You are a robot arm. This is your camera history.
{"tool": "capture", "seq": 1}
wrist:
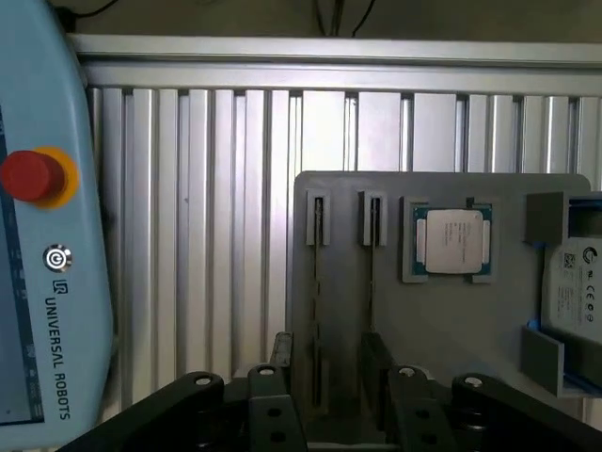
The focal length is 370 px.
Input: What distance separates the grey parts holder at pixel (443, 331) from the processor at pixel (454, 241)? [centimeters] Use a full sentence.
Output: The distance from the grey parts holder at pixel (443, 331) to the processor at pixel (454, 241) is 6.5 cm.
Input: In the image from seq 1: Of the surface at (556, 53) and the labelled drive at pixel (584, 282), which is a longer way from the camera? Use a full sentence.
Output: Of the pair the surface at (556, 53) and the labelled drive at pixel (584, 282), the one farther out is the surface at (556, 53).
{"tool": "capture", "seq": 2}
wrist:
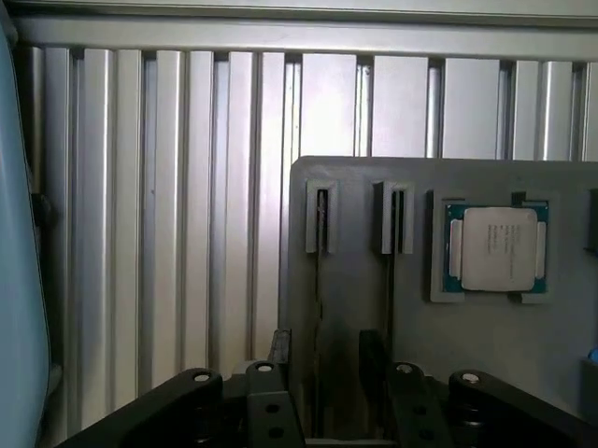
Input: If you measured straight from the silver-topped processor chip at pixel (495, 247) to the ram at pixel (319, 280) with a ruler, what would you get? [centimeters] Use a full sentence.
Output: The estimated distance from the ram at pixel (319, 280) to the silver-topped processor chip at pixel (495, 247) is 9.1 cm.
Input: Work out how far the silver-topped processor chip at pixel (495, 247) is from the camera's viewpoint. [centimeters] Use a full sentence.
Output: The camera sees the silver-topped processor chip at pixel (495, 247) at a depth of 18.4 cm.
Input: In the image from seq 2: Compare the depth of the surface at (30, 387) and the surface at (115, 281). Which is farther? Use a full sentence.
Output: Between the surface at (115, 281) and the surface at (30, 387), the one that lies farther from the camera is the surface at (115, 281).
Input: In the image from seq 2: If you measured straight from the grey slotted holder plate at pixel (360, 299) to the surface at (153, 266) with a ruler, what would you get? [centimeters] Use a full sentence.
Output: As the crow flies, the grey slotted holder plate at pixel (360, 299) to the surface at (153, 266) is 11.7 cm.
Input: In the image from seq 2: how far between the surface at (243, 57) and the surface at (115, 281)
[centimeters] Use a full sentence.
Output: The distance from the surface at (243, 57) to the surface at (115, 281) is 14.4 cm.
